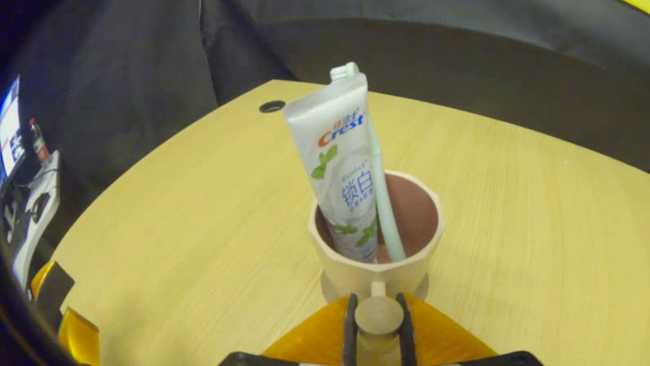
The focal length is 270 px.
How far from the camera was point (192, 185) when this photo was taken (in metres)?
0.327

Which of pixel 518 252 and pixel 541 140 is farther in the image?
pixel 541 140

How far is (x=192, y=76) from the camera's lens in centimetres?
61.1

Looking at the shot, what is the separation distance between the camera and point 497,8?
9.29 inches

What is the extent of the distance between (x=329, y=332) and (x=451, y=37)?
17.37 inches

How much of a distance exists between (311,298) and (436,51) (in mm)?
425

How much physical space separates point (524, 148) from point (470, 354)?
0.363 meters

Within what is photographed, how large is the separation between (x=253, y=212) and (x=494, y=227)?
0.830 ft

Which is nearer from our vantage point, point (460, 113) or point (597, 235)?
point (597, 235)

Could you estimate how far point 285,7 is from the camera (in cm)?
42.9

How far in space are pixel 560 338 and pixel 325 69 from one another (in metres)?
0.596

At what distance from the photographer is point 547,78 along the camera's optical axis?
0.260 meters

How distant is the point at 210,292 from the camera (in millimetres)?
207

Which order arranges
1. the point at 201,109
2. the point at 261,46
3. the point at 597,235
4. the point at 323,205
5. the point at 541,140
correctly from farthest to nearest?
the point at 201,109
the point at 261,46
the point at 541,140
the point at 597,235
the point at 323,205

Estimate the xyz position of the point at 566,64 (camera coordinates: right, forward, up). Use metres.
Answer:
(0.342, 0.222, 0.210)

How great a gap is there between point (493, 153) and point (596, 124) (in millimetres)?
229

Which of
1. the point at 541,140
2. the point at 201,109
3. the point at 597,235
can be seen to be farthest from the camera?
the point at 201,109

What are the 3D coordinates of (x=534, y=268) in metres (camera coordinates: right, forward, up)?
(0.187, 0.171, -0.092)

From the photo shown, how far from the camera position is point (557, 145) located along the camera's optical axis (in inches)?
11.62

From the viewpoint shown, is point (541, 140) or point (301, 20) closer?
point (541, 140)

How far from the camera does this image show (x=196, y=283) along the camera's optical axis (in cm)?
21.6

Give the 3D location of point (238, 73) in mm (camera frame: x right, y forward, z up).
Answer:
(-257, 647, 337)

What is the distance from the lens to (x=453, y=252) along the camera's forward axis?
208mm
